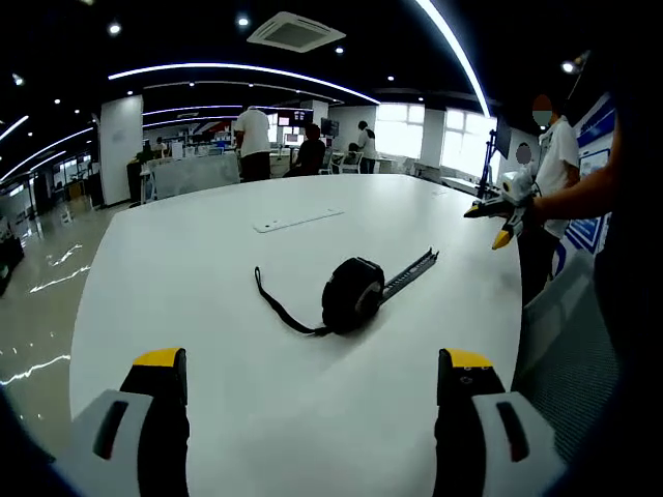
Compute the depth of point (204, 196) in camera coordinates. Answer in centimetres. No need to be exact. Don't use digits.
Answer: Eighty-five centimetres.
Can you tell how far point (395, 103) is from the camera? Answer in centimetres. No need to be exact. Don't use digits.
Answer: Five hundred fifteen centimetres.
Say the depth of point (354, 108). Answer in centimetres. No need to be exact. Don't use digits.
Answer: Six hundred nine centimetres.
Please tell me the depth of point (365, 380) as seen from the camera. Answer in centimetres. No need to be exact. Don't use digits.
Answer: Twenty-one centimetres.
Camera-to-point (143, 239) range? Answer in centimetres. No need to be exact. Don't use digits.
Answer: Forty-five centimetres.
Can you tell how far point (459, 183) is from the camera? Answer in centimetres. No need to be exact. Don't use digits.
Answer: Two hundred seventy-two centimetres.
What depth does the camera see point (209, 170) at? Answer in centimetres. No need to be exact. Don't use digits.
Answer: Ninety-five centimetres.
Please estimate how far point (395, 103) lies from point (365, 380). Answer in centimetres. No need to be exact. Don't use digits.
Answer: Seven hundred eleven centimetres.
